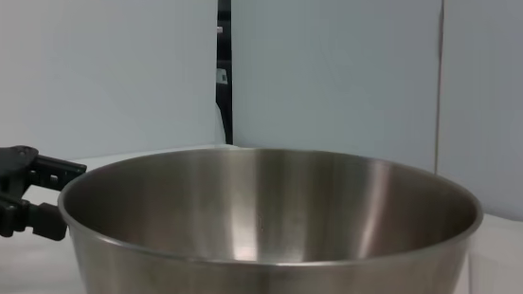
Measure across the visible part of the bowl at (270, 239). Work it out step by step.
Physical size ≈ 17.8 cm
Edge pixels: (70, 235), (472, 235)
Size in the image = 472 − 70 = 402 px
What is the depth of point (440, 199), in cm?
33.2
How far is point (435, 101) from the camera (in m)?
0.64
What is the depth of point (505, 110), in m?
0.58
